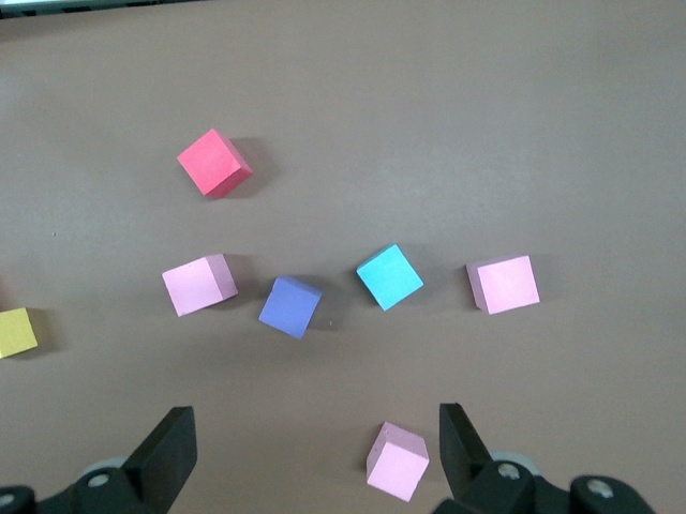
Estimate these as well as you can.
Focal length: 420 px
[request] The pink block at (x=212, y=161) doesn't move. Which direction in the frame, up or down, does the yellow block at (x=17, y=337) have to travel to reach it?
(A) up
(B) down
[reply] A
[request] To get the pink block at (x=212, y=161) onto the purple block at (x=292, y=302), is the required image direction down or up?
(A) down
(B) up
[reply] A
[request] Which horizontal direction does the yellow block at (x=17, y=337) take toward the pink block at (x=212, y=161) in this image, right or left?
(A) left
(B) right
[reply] B
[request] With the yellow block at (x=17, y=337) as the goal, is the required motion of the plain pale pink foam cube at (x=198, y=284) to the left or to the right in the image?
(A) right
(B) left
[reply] B
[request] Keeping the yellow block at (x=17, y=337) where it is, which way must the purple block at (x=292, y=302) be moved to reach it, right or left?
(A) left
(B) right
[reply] A
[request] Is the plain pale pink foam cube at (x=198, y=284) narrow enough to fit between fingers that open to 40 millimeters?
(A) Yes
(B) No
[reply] B
